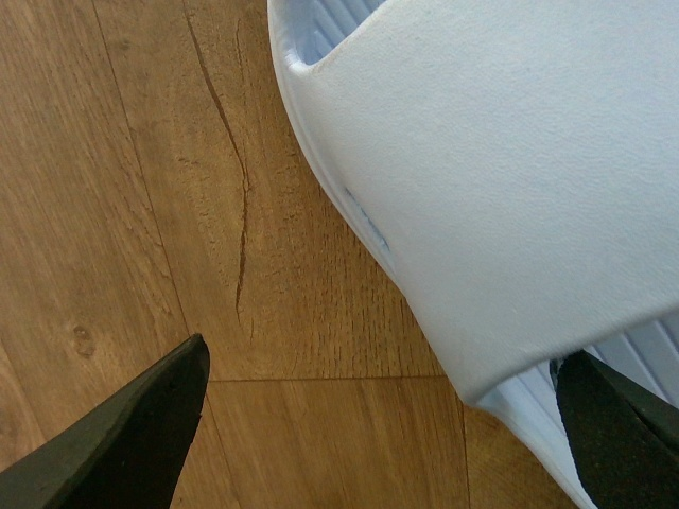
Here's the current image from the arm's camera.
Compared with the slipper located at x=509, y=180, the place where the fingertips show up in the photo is lower.
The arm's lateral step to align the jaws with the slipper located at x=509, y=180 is 2.0 cm right.
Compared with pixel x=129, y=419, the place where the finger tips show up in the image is higher.
